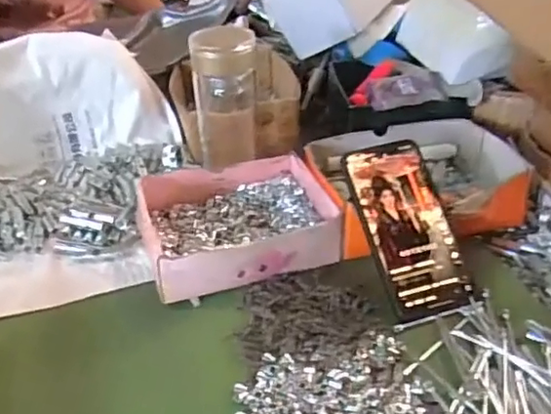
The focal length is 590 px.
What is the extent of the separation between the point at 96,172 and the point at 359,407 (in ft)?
1.41

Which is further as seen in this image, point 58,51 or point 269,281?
point 58,51

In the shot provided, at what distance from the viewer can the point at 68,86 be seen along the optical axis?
0.73m

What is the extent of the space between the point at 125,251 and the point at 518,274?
0.38m

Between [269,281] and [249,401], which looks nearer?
[249,401]

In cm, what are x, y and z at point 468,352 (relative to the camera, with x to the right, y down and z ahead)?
(14.9, 11.2, 46.1)

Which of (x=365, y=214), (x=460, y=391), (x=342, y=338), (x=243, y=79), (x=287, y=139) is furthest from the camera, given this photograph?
(x=287, y=139)

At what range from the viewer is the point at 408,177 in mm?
541

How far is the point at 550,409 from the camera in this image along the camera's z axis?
415 mm

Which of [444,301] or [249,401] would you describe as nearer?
[249,401]

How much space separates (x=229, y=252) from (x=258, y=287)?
42 mm

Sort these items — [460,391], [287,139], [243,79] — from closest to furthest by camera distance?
[460,391] < [243,79] < [287,139]

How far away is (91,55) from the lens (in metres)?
0.72

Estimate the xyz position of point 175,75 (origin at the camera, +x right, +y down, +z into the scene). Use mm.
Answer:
(-130, -169, 755)

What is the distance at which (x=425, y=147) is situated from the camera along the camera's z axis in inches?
26.37

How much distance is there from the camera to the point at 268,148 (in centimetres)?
69.5

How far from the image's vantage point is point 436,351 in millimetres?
467

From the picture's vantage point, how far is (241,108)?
61.3 centimetres

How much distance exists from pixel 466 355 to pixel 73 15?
124.2 cm

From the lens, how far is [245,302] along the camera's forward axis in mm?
520

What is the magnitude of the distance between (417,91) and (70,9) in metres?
1.01

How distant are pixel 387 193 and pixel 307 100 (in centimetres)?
30.3

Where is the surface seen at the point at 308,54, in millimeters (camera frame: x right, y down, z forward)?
(45, -206, 799)
